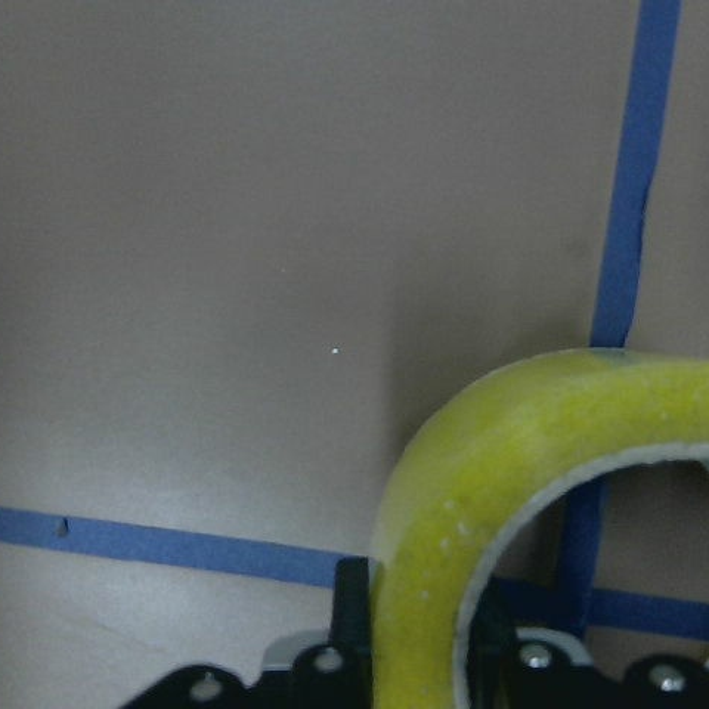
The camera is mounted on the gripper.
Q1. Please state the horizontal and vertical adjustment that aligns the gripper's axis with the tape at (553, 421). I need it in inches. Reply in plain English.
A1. 0.9 inches to the right and 1.9 inches up, then it's aligned.

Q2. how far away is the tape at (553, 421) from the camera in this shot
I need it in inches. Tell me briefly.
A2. About 4.9 inches.

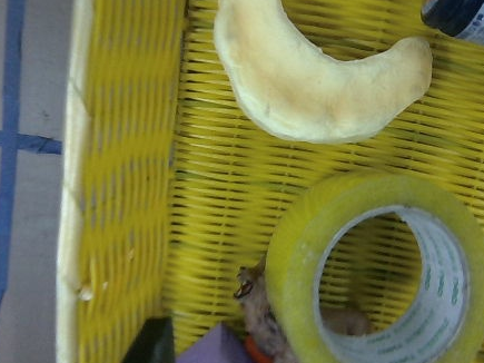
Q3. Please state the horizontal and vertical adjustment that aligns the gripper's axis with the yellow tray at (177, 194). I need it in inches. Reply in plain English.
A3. 3.1 inches to the left and 0.5 inches up, then it's aligned.

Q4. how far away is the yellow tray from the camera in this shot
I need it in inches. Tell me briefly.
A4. About 11.9 inches.

